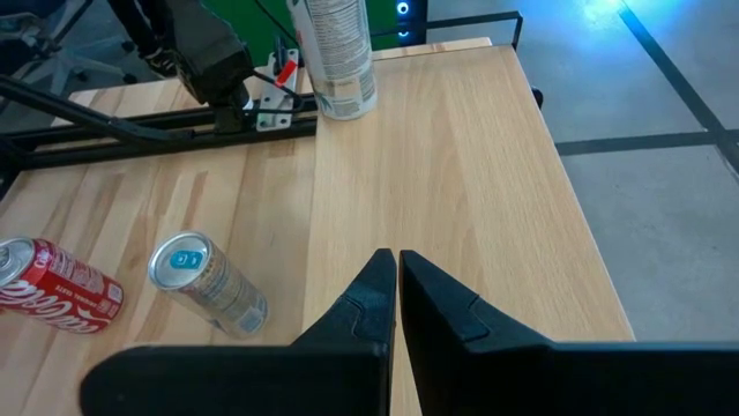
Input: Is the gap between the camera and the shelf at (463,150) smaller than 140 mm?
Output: Nope.
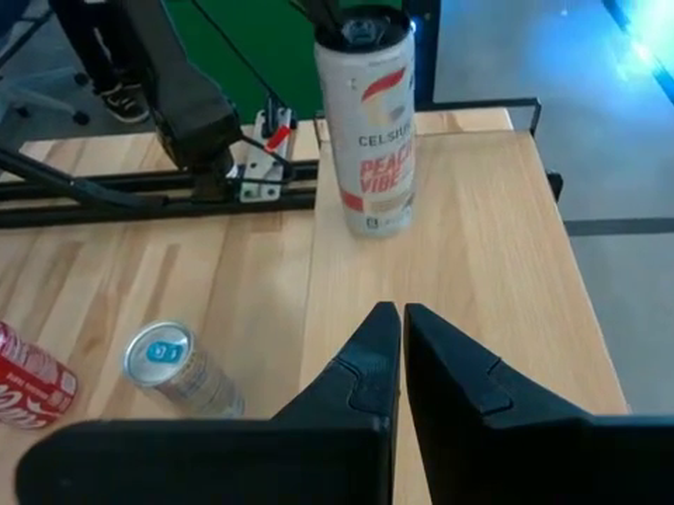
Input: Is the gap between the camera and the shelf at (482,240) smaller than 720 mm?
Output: Yep.
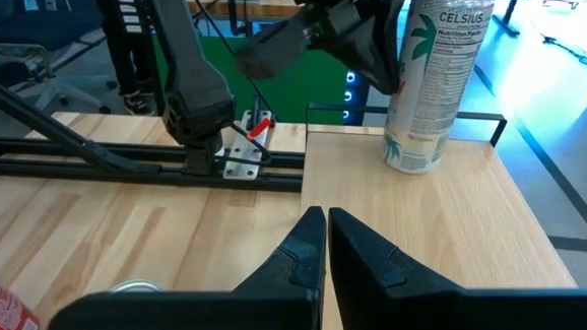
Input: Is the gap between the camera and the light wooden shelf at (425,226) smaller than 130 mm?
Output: Nope.
